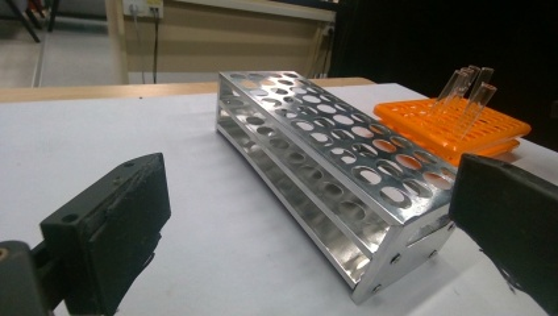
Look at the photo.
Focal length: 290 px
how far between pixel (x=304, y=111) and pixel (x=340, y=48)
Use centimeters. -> 140.4 centimeters
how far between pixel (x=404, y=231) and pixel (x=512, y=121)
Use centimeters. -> 41.6 centimeters
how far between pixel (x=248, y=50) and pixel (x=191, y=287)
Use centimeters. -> 169.1 centimeters
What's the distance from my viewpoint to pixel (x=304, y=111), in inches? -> Its depth is about 10.3 inches.
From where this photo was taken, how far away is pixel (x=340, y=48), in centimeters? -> 152.0 centimeters or so.
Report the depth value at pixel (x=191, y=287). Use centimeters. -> It's 17.7 centimeters away.
